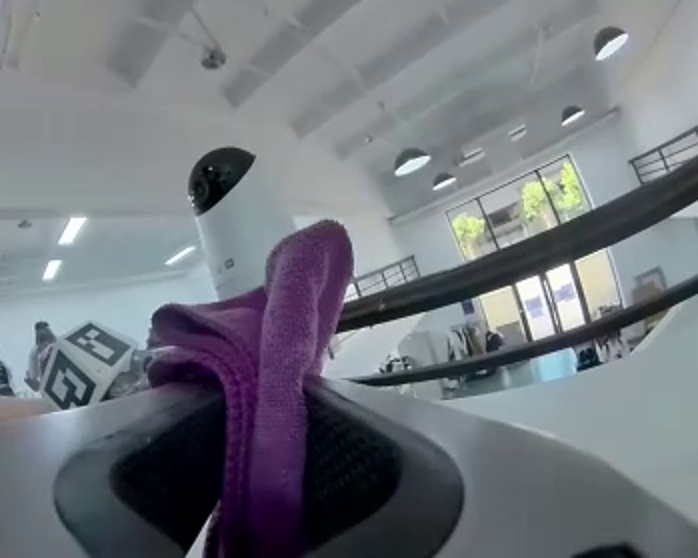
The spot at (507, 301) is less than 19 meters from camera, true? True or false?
true

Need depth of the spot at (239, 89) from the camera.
3.33 meters

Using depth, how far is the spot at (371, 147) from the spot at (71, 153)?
5.43 meters

